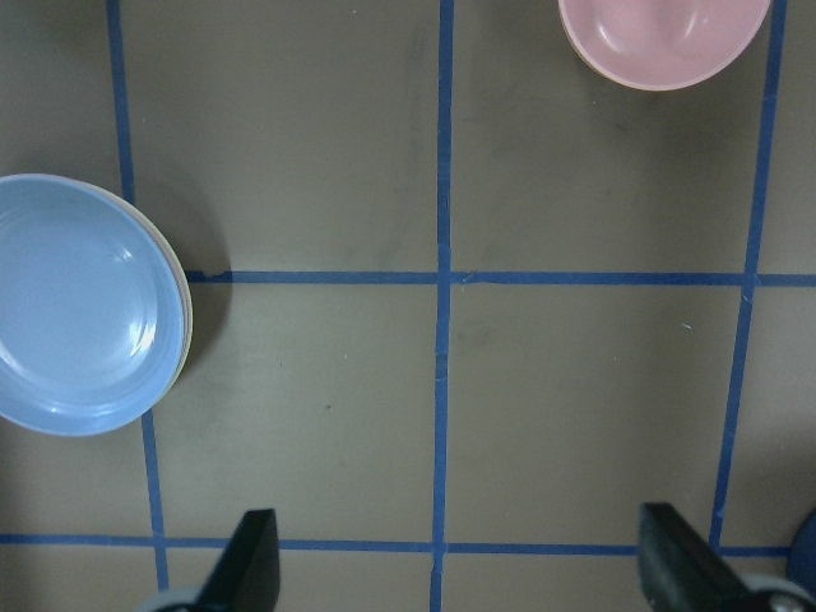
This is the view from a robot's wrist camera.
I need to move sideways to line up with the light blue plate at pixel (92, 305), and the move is 26.7 centimeters left.
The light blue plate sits 46.9 centimeters from the camera.
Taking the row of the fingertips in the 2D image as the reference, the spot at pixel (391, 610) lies below it.
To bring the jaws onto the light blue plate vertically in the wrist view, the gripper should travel 3.0 centimeters up.
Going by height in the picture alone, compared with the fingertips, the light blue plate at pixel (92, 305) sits higher.
